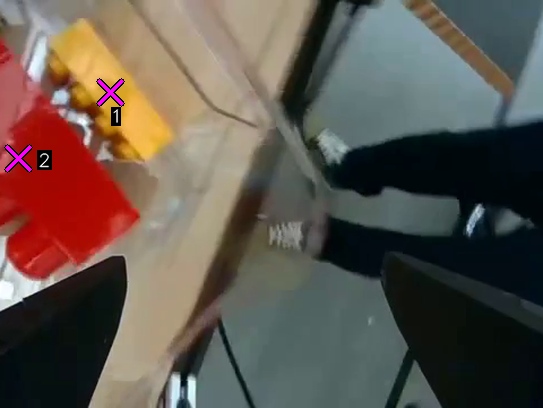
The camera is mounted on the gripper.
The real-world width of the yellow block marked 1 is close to 2.9 centimeters.
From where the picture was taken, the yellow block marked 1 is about 17.1 centimeters away.
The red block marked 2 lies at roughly 15.5 centimeters from the camera.
